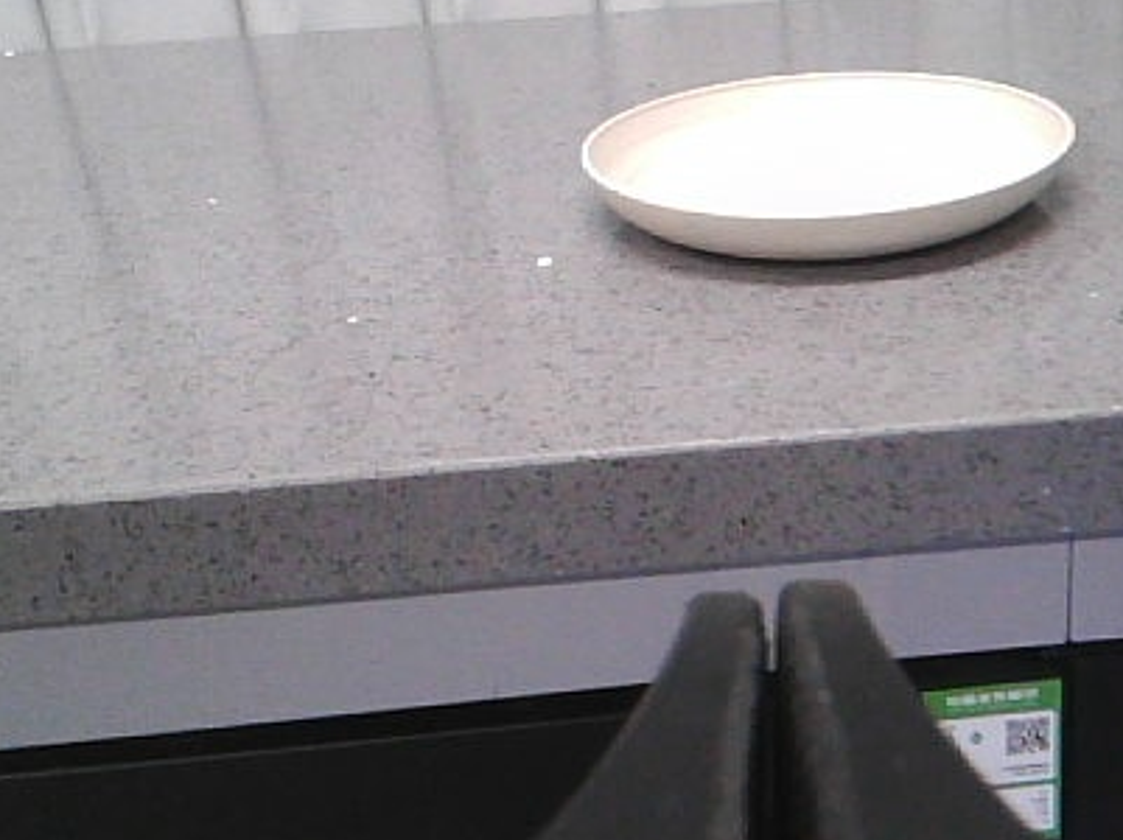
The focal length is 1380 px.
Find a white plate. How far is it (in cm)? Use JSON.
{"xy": [855, 161], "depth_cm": 59.6}
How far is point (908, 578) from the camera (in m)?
0.419
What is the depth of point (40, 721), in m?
0.414
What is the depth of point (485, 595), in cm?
40.8
